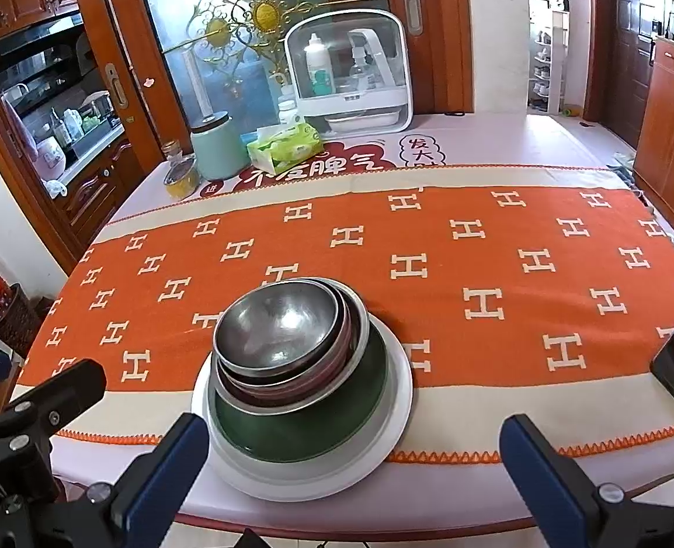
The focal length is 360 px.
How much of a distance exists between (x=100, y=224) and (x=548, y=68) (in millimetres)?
3556

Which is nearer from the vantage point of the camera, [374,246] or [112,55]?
[374,246]

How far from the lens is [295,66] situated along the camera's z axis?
682mm

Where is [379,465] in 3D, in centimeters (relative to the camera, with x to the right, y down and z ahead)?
(3.6, 16.8, 28.0)

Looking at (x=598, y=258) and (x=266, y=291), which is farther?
(x=598, y=258)

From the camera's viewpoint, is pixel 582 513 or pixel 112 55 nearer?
pixel 582 513

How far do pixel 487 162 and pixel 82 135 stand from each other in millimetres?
1887

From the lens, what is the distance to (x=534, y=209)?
0.498 meters

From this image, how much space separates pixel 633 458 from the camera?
0.217 m

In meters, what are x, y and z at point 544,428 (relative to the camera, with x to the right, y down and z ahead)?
(0.194, 0.140, 0.269)

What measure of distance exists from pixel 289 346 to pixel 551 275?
33.7 centimetres

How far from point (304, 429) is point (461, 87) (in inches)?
34.65

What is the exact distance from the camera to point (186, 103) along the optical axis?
0.871 metres

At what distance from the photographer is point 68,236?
1.238 m

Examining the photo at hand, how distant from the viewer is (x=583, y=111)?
2.568 metres

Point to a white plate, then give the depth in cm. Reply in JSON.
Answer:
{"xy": [388, 437], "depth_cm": 28.1}

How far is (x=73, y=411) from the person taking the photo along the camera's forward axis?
4.04 inches

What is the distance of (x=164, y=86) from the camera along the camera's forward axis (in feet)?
2.676
